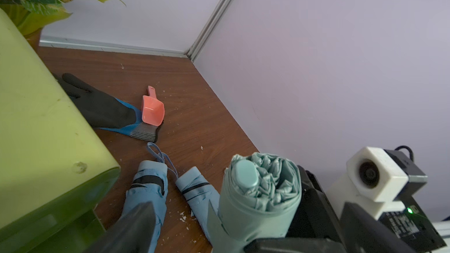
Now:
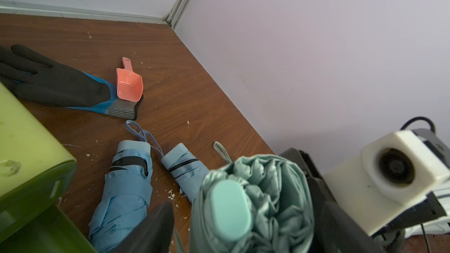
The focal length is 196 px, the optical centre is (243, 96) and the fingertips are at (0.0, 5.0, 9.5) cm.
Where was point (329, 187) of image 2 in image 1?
[328, 200]
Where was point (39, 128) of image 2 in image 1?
[98, 140]
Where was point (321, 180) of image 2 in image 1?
[321, 193]
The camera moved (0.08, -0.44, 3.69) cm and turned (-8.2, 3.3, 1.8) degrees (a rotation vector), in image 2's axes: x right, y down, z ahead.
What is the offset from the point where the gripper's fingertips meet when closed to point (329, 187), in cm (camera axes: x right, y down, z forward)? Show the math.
Match in image 1: (328, 200)
Lens distortion: small, but non-square pixels can throw off triangulation
Depth ≈ 16.0 cm
Right of the camera ≈ 7.0 cm
Down from the camera ≈ 7.0 cm
Offset = (right, down, depth) − fingertips = (7.0, 7.0, 16.0) − (0.0, 5.0, 9.5) = (7.0, 2.0, 6.5) cm
Between the fingers? no
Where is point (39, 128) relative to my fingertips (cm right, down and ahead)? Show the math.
Match in image 1: (98, 140)
Lens distortion: small
Without the rotation = (98, 140) rotated by (8.2, -3.3, -1.8) degrees = (85, 117)
Disparity in x = 85 − 39 = 46 px
Pixels from centre = 85 − 243 = -158 px
Depth = (focal length × move right − pixels from centre × move ahead) / disparity = (196 × 0.08 − (-158) × 3.69) / 46 = (15.68 − (-583.02)) / 46 = 598.7 / 46 = 13.0 cm
Right of the camera ≈ -13.6 cm
Down from the camera ≈ 1.9 cm
Offset = (right, down, depth) − fingertips = (-13.6, 1.9, 13.0) − (0.0, 5.0, 9.5) = (-13.6, -3.1, 3.5) cm
Between the fingers? no
